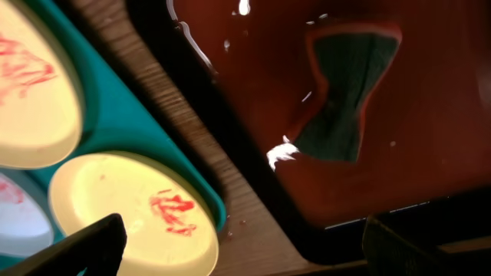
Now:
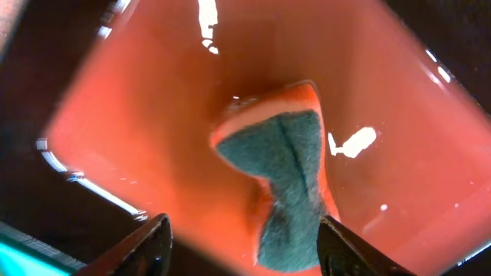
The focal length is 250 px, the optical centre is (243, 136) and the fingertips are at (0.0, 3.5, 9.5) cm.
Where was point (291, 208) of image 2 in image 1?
[344, 108]
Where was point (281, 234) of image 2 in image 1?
[321, 128]
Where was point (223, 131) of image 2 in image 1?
[322, 32]
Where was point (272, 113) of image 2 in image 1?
[365, 31]
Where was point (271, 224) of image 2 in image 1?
[316, 119]
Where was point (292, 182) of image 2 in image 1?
[355, 88]
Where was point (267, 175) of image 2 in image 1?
[338, 76]
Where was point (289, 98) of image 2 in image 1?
[379, 25]
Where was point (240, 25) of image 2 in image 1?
out of view
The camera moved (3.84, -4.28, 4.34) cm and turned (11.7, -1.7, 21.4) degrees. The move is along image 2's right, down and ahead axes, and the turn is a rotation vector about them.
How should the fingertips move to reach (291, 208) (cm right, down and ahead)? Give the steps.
In image 1: (344, 108)
Lens distortion: small
Without the rotation = (344, 108) rotated by (-11.7, 1.7, -21.4) degrees = (343, 122)
Parallax in y = 122 − 208 = -86 px
Pixels from centre = 122 − 136 = -14 px
Depth = (focal length × move down − pixels from centre × move ahead) ÷ parallax = (250 × (-4.28) − (-14) × 4.34) ÷ (-86) = (-1070 − (-60.76)) ÷ (-86) = -1009.24 ÷ (-86) = 11.7 cm
Right of the camera = (x − centre x) × depth ÷ focal length = (291 − 243) × 11.7 ÷ 250 = 2.2 cm
Down from the camera = (y − centre y) × depth ÷ focal length = (208 − 136) × 11.7 ÷ 250 = 3.4 cm
Offset = (right, down, depth) − fingertips = (2.2, 3.4, 11.7) − (0.0, 3.5, 9.5) = (2.2, -0.1, 2.2) cm
Between the fingers? no
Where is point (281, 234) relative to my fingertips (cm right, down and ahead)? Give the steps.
In image 1: (321, 128)
Lens distortion: small
Without the rotation = (321, 128) rotated by (-11.7, 1.7, -21.4) degrees = (330, 149)
Parallax in y = 149 − 234 = -85 px
Pixels from centre = 149 − 136 = 13 px
Depth = (focal length × move down − pixels from centre × move ahead) ÷ parallax = (250 × (-4.28) − 13 × 4.34) ÷ (-85) = (-1070 − 56.42) ÷ (-85) = -1126.42 ÷ (-85) = 13.3 cm
Right of the camera = (x − centre x) × depth ÷ focal length = (281 − 243) × 13.3 ÷ 250 = 2.0 cm
Down from the camera = (y − centre y) × depth ÷ focal length = (234 − 136) × 13.3 ÷ 250 = 5.2 cm
Offset = (right, down, depth) − fingertips = (2.0, 5.2, 13.3) − (0.0, 3.5, 9.5) = (2.0, 1.7, 3.8) cm
Between the fingers? no
